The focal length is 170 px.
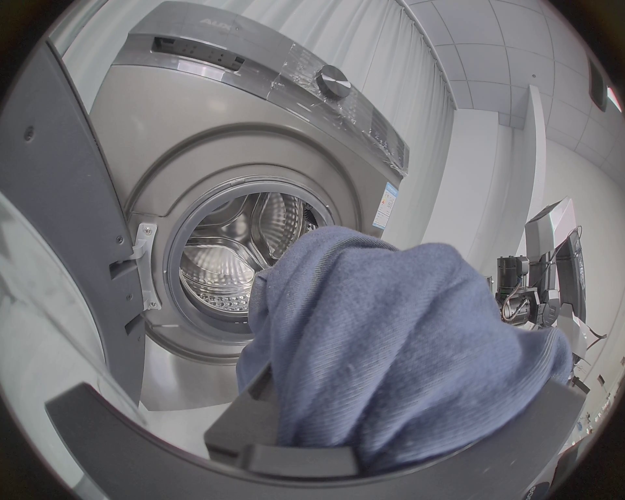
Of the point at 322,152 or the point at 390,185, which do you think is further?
the point at 390,185

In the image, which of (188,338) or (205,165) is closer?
(205,165)

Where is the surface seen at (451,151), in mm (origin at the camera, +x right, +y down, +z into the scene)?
(2072, -1460, 1850)

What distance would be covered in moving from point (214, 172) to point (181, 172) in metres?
0.04

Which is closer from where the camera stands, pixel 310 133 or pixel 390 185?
pixel 310 133

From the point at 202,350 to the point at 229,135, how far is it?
0.38 metres

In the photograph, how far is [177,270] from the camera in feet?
0.65

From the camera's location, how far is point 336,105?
8.44 inches

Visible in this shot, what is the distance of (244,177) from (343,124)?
0.18 m

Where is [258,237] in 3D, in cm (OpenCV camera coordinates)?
(-18.3, -4.2, 56.1)

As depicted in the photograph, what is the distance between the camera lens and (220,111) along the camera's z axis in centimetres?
14.9

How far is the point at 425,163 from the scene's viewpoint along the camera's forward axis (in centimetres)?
149.9

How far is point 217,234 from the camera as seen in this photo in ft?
1.58

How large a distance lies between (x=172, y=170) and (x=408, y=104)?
173.4 centimetres

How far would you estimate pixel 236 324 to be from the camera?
13.42 inches

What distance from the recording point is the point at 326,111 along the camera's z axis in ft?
0.71

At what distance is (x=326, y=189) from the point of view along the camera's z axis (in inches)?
11.68

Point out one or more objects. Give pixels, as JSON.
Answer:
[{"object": "cloth", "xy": [391, 339]}]
